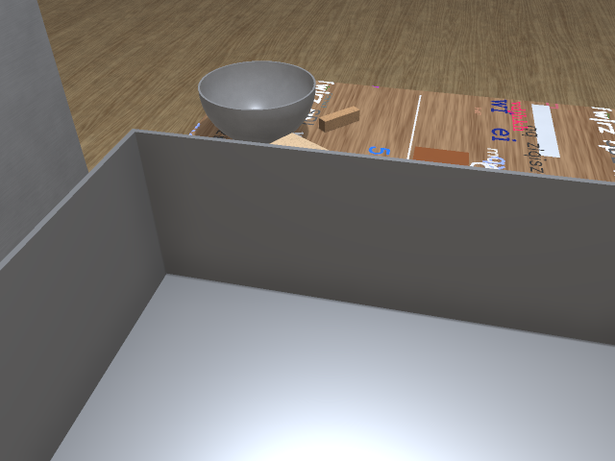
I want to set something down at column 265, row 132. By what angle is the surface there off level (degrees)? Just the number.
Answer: 64
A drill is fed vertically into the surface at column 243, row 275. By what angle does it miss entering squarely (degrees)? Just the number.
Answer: 90
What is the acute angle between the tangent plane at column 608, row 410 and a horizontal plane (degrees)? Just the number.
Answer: 0
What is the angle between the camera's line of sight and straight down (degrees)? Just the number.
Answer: 51
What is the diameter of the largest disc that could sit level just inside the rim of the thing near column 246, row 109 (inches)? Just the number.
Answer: 5
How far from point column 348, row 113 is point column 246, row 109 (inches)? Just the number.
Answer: 6
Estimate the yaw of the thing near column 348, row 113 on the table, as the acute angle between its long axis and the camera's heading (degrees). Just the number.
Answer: 55
